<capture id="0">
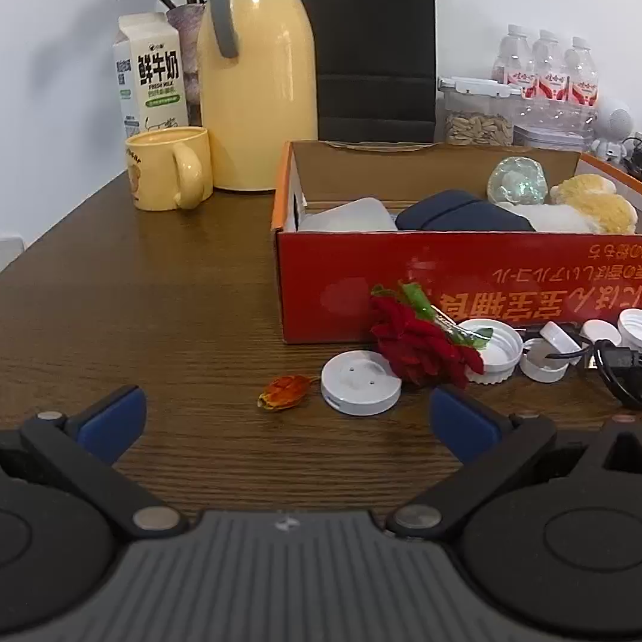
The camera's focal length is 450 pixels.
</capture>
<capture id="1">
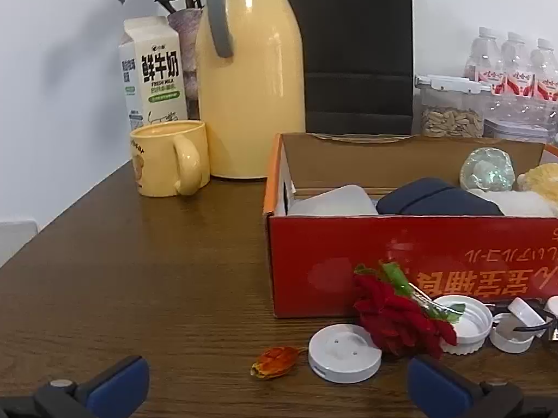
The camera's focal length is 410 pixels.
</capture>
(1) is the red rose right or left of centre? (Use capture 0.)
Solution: right
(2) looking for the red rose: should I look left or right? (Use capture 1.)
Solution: right
